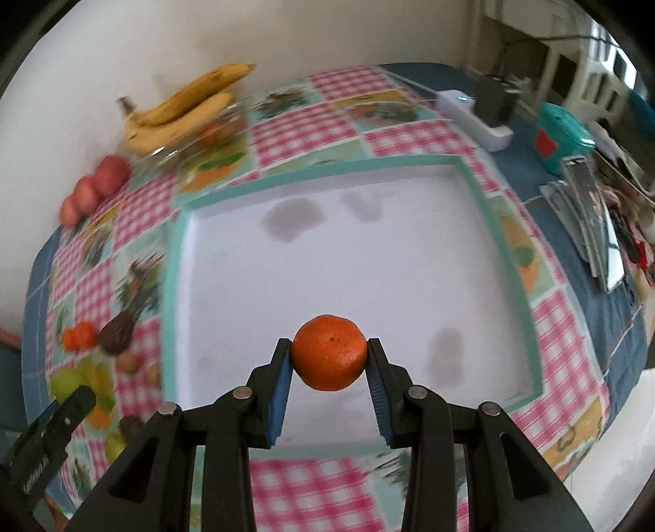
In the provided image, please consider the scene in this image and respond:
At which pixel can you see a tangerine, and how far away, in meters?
(329, 352), 0.101 meters

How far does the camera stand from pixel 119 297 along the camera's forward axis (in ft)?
0.78

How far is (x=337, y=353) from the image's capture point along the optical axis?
10.1 cm

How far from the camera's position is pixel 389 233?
0.21m

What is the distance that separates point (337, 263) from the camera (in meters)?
0.21

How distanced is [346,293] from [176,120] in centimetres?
34.5

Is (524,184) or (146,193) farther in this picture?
(146,193)

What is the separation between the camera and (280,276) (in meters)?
0.21

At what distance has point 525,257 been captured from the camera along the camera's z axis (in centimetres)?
18.8

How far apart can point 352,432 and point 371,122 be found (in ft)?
1.07

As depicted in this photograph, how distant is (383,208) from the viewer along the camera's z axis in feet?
0.73

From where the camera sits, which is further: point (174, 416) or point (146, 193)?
point (146, 193)

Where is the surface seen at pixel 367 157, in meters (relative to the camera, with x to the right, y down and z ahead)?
(0.044, -0.133, 0.244)

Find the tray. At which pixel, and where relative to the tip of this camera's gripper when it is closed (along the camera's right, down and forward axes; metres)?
[495, 229], offset (0.146, -0.082, 0.051)

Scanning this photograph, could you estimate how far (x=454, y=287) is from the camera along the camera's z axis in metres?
0.19

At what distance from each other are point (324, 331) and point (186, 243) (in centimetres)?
19.7

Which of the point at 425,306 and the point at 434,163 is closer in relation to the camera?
the point at 425,306

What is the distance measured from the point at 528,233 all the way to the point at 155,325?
401mm

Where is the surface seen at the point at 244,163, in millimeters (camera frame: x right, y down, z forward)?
(-98, -141, 267)
